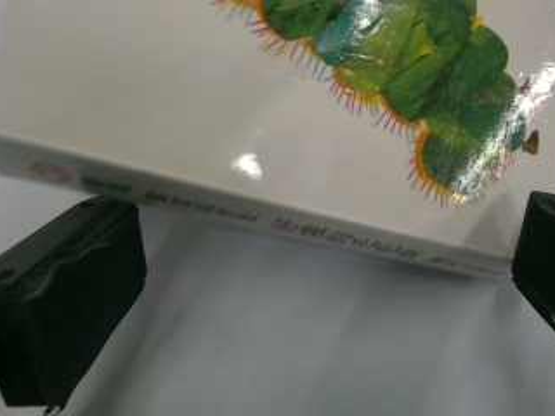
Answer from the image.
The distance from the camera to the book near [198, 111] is 7.1cm.
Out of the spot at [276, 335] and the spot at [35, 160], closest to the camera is the spot at [35, 160].
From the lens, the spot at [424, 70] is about 8.0cm away.
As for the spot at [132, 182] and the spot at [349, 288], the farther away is the spot at [349, 288].
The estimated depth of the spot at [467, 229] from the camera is 8.0cm.
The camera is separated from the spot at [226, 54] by 7.3cm.
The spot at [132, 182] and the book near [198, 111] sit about 1.8cm from each other.
